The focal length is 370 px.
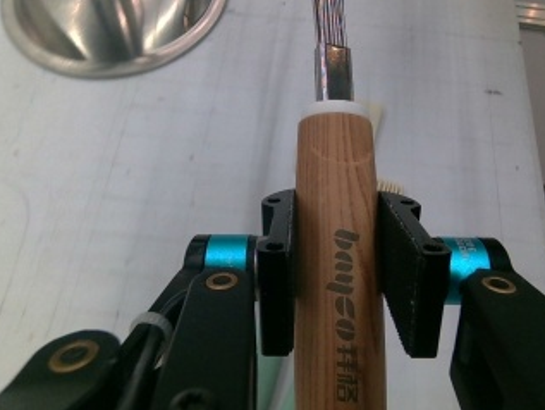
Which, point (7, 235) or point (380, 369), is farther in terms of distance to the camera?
point (7, 235)

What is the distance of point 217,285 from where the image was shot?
67 mm

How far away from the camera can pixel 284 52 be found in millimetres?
237

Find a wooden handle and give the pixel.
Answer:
(341, 224)

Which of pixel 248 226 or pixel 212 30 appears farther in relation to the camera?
pixel 212 30

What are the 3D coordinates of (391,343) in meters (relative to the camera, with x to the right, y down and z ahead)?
(0.057, 0.066, 0.174)

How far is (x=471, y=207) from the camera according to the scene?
0.640 feet

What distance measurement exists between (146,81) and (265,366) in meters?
0.177

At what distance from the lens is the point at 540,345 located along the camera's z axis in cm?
4.9

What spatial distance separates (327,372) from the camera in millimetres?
75

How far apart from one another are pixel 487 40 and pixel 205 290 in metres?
0.259

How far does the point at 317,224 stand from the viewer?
0.082 meters

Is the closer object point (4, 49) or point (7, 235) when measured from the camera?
point (7, 235)

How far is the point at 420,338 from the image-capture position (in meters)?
0.070

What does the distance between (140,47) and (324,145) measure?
0.655ft

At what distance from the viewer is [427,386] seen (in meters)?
0.167

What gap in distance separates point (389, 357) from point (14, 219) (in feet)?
0.668

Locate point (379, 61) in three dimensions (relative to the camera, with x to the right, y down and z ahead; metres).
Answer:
(0.068, -0.091, 0.232)
